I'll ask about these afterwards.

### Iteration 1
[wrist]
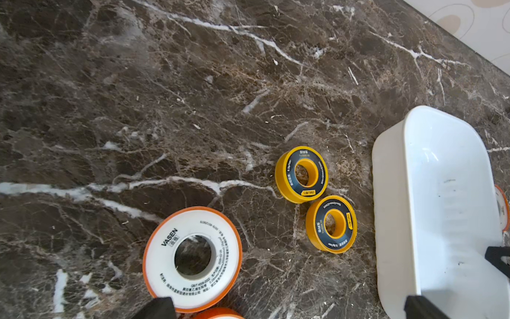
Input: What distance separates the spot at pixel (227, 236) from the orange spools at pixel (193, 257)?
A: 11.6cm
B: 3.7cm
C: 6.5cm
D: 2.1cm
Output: B
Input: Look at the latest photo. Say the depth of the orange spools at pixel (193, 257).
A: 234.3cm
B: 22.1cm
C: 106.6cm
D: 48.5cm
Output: B

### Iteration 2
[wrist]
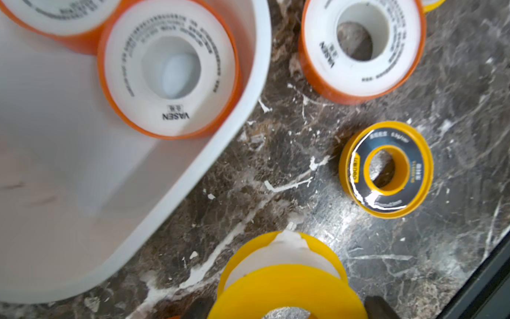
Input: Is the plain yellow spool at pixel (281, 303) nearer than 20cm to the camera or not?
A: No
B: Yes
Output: B
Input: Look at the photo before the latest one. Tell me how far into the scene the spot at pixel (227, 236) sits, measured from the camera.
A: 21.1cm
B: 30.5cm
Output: A
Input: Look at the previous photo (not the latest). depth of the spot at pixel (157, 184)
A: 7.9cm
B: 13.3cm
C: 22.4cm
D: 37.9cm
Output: C

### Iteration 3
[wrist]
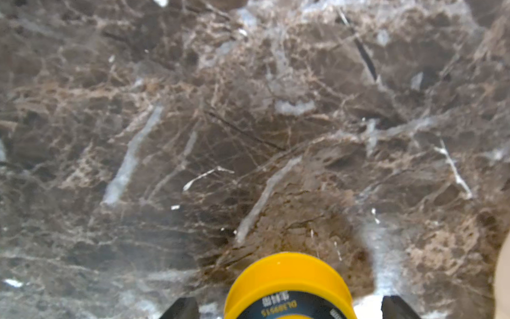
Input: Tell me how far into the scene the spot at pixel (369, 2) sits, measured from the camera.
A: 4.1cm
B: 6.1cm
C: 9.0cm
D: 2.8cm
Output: C
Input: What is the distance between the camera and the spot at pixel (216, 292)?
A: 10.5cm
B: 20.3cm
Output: A
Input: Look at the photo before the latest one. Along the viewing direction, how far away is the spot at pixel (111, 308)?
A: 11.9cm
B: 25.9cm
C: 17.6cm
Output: C
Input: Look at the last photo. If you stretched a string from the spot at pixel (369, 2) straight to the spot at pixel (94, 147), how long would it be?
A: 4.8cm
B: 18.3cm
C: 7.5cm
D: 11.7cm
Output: D
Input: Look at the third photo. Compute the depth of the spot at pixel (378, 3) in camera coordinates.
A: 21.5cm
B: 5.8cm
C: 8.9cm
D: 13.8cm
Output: C
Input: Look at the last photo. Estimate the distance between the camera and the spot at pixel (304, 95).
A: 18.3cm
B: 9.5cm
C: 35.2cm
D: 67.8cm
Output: B
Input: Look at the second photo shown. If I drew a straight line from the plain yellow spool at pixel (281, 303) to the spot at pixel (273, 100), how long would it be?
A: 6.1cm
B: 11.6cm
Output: B
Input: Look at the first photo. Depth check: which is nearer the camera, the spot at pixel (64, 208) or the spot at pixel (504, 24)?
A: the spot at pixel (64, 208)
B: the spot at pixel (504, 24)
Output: A
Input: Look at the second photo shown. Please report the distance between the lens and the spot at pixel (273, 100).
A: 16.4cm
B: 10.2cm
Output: A
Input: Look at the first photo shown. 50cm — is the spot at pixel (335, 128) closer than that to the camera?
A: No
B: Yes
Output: B
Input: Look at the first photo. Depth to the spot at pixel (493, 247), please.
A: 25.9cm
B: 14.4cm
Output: A
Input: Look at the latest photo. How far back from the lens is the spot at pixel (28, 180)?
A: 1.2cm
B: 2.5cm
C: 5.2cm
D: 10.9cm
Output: D
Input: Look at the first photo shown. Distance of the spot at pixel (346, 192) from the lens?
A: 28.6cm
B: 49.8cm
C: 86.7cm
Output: A
